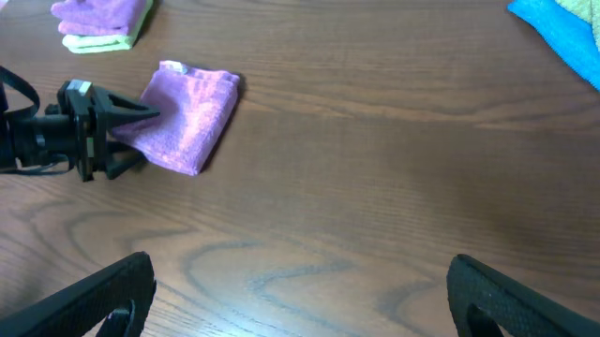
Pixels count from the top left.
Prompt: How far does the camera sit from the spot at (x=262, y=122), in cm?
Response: approximately 42.5 cm

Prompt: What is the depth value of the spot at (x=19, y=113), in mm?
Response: approximately 329 mm

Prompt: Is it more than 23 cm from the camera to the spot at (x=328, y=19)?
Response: yes

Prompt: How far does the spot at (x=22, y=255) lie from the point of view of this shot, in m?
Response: approximately 0.436 m

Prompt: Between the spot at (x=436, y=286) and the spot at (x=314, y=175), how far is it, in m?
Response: approximately 0.175 m

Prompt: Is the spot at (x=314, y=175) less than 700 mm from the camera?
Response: yes

